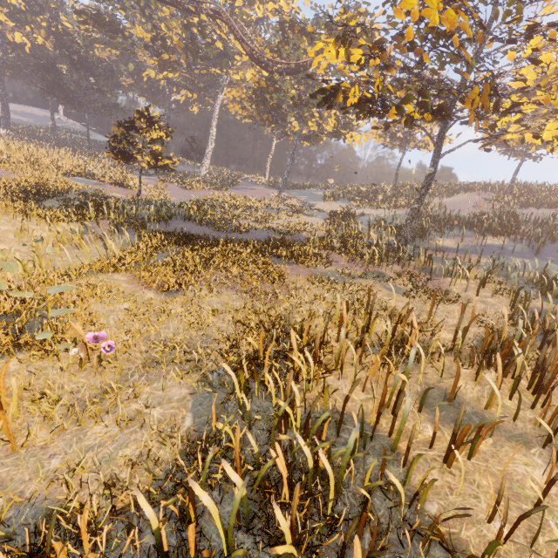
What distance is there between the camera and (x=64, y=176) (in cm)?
2544

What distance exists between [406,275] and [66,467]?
12307mm

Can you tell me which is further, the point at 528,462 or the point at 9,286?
the point at 9,286

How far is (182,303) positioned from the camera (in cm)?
880

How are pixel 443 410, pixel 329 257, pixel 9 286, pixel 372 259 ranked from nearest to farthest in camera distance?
pixel 443 410
pixel 9 286
pixel 329 257
pixel 372 259

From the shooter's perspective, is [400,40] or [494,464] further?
[400,40]

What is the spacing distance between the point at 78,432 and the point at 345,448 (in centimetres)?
445

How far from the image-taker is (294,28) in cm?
2784

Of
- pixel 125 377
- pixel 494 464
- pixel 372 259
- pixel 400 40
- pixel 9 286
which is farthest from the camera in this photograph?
pixel 372 259

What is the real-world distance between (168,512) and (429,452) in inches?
158

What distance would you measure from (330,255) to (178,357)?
387 inches

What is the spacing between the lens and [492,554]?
3197 mm

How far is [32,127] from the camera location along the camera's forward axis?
62.7 meters

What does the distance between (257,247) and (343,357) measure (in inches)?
353

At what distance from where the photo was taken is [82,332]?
20.6ft

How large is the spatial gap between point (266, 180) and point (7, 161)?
34.0 metres

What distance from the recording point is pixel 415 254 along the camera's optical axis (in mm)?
15164

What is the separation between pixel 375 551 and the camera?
2.53 meters

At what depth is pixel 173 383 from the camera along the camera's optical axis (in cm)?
594

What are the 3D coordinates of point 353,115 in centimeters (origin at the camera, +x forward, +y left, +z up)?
(3350, -895, 1963)

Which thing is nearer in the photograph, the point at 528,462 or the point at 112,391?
the point at 528,462

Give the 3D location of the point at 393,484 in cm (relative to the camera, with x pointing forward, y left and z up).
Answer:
(369, -152, -272)

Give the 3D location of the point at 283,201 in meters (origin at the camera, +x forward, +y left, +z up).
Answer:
(32.34, -0.56, 8.95)
